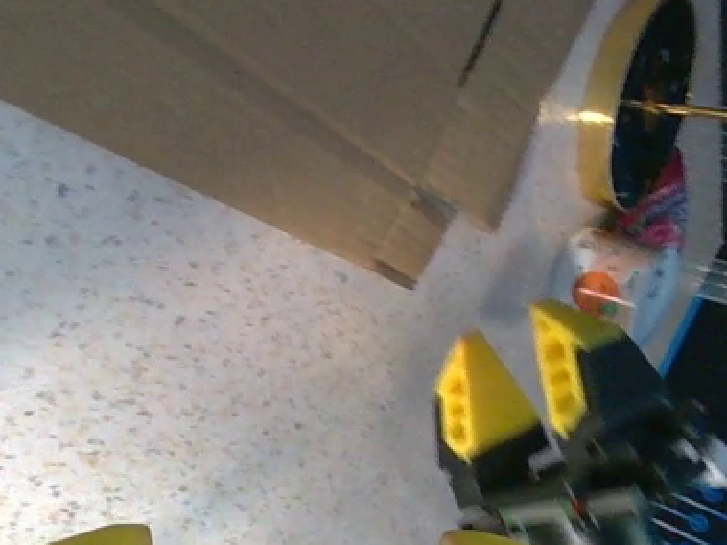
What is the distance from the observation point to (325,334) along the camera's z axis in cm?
35.4

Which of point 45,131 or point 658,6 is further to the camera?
point 658,6

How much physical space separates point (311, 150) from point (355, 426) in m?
0.161

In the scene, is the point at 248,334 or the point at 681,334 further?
the point at 681,334

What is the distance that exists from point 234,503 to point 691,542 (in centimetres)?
66.7

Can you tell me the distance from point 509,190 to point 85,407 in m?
0.285

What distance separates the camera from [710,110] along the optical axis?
0.538m

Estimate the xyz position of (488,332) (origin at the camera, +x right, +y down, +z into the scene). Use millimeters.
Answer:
(80, 39, 495)

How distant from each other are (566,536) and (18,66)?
28.6cm

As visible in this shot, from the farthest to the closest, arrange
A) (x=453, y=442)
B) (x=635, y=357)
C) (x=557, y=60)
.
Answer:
1. (x=557, y=60)
2. (x=453, y=442)
3. (x=635, y=357)

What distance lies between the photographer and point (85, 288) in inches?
9.47

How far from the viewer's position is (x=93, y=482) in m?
0.265

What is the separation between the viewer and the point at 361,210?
13.66 inches

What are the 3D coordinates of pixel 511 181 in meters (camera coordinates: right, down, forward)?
(0.083, -0.052, 0.439)

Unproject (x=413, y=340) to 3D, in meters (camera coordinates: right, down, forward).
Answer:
(0.027, 0.038, 0.421)

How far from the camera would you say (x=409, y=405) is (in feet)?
1.441

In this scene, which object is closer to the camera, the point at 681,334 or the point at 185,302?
the point at 185,302

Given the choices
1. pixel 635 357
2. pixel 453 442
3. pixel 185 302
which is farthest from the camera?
pixel 453 442

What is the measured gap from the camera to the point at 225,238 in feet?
0.935

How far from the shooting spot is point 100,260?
24.2cm

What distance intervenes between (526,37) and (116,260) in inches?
9.76

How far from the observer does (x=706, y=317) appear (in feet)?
3.168

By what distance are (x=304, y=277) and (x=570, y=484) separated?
14.5 centimetres
